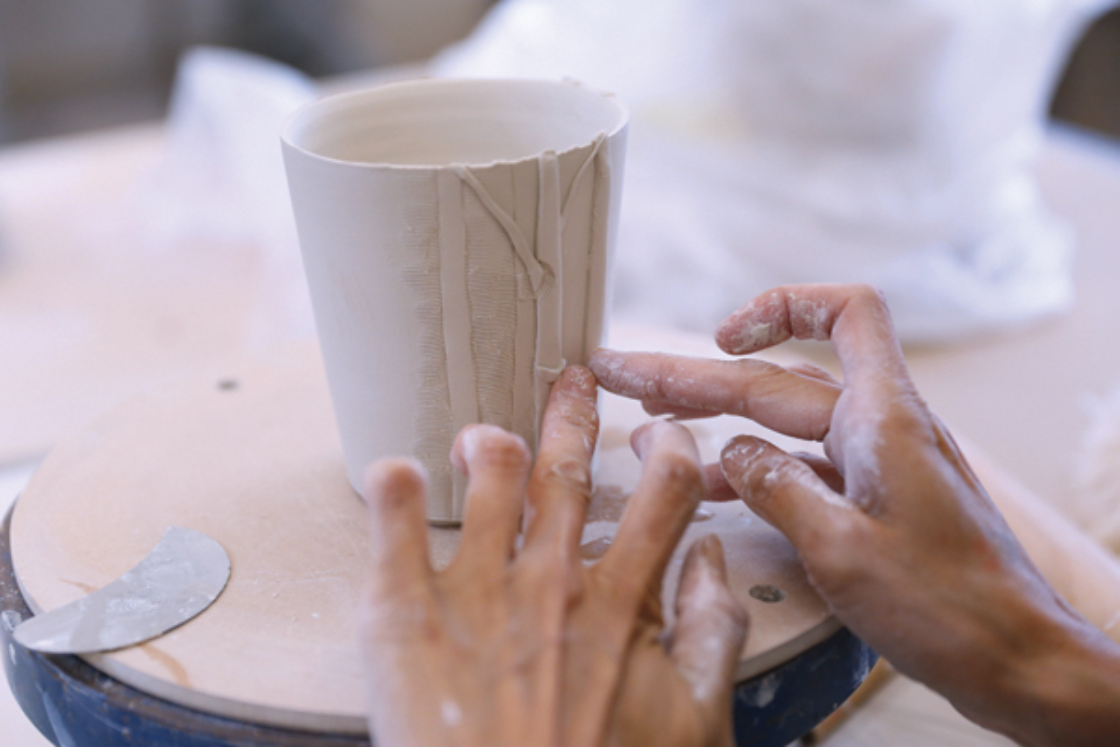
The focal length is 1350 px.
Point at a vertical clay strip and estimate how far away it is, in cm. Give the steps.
Location: (458, 316)
Endpoints: (450, 170), (462, 514)
Size in pixels = √((462 - 450)² + (514 - 170)²) = 344 px
True size ≈ 10.6 cm
Depth = focal length · true size / size in pixels = 1350 · 10.6 / 344 = 41.6 cm
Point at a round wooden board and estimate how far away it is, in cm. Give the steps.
Location: (297, 542)
Endpoints: (12, 525), (807, 581)
Size in pixels = √((807 - 12)² + (581 - 525)²) = 797 px
True size ≈ 26.2 cm
Depth = focal length · true size / size in pixels = 1350 · 26.2 / 797 = 44.4 cm
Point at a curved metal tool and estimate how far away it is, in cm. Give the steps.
Location: (137, 600)
Endpoints: (27, 647), (228, 555)
Size in pixels = √((228 - 27)² + (647 - 555)²) = 221 px
True size ≈ 6.7 cm
Depth = focal length · true size / size in pixels = 1350 · 6.7 / 221 = 40.9 cm
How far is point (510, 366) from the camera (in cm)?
43.5
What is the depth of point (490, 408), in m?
0.44
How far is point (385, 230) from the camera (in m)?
0.40
